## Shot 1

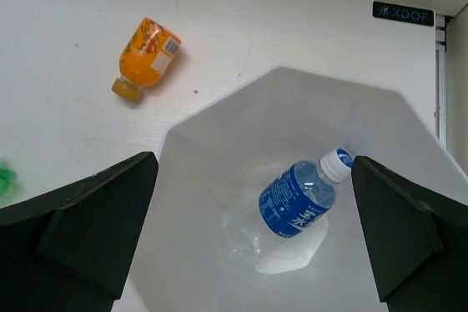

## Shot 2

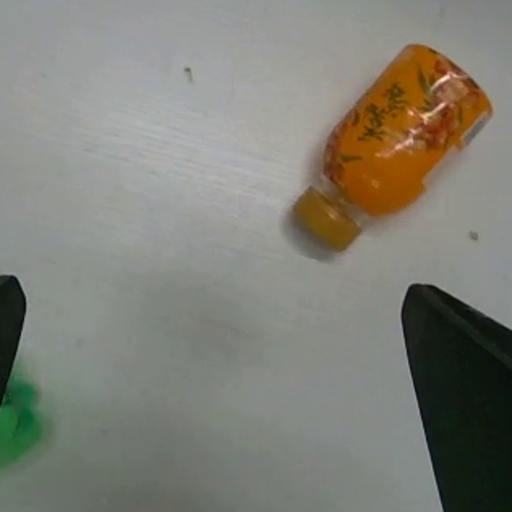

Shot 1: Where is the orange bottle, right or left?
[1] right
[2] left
2
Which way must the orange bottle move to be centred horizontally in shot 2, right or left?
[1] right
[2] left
2
